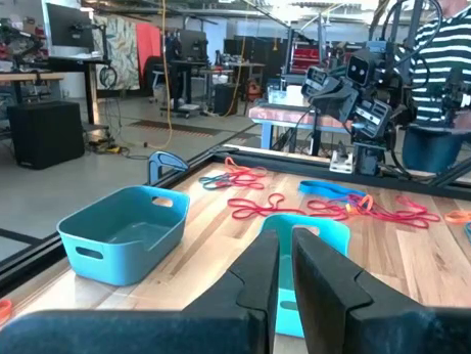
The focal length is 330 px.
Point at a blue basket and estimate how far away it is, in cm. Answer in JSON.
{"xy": [123, 233], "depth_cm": 45.1}
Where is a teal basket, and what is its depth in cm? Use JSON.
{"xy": [333, 230], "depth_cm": 40.1}
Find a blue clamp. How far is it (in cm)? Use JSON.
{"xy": [160, 159], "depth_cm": 69.5}
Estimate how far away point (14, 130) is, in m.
2.98
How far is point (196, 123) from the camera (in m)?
5.37
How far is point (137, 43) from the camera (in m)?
5.11
